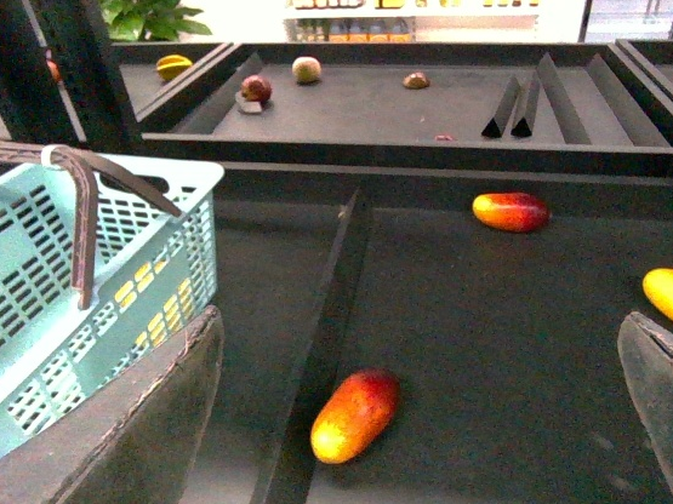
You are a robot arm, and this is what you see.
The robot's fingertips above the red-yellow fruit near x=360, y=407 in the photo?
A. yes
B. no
A
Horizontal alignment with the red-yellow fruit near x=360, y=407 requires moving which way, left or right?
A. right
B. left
B
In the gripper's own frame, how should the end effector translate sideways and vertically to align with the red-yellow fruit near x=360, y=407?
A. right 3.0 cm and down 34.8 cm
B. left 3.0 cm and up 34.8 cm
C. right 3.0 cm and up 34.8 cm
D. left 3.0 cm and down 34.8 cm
D
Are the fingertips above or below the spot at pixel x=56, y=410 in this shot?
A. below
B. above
B
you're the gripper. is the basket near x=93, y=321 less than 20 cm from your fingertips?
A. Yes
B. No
B
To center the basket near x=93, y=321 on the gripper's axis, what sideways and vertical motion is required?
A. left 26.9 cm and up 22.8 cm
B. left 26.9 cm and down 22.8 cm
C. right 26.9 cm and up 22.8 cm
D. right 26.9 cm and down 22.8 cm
B
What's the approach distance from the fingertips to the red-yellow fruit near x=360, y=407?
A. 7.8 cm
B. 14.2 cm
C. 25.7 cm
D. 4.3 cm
C
